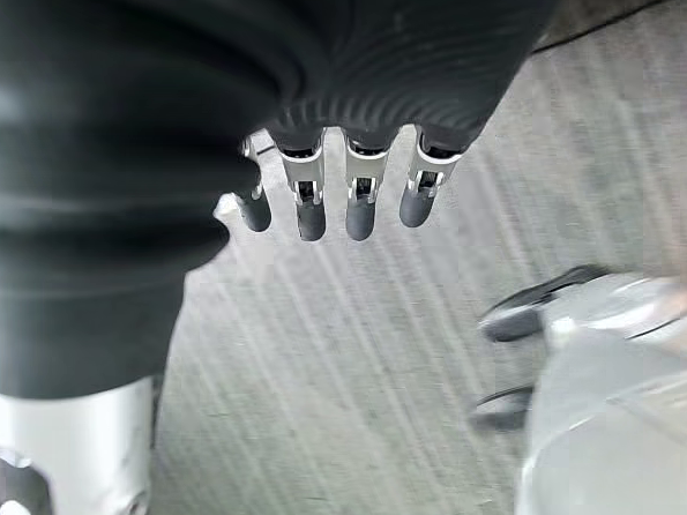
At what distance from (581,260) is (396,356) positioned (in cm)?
34.6

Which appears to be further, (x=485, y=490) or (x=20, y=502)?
(x=485, y=490)

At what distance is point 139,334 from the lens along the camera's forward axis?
0.204 feet

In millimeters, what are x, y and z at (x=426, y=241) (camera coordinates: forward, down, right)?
(649, -26, 145)

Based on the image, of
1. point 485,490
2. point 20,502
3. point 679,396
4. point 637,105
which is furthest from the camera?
point 485,490

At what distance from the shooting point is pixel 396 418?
72.3 cm

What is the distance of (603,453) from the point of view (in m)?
0.199

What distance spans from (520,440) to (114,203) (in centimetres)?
78.7

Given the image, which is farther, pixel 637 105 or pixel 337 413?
pixel 337 413

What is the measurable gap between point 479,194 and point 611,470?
1.584 feet

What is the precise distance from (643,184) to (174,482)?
3.899 ft

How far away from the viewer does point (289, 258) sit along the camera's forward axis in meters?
0.726

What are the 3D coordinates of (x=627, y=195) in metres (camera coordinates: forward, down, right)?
(0.561, -0.089, 0.417)

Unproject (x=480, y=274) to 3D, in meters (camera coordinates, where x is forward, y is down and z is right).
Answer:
(0.634, 0.030, 0.235)

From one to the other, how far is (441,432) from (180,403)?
0.620 metres

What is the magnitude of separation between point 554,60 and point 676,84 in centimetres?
16.1

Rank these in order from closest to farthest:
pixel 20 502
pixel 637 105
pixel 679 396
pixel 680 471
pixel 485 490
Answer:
1. pixel 20 502
2. pixel 680 471
3. pixel 679 396
4. pixel 637 105
5. pixel 485 490

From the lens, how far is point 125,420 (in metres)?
0.067

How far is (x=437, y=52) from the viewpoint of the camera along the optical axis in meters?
0.074

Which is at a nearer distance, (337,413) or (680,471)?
(680,471)

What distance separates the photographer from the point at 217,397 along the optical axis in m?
0.837

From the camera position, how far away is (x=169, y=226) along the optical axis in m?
0.061

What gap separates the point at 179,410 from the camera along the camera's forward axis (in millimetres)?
876
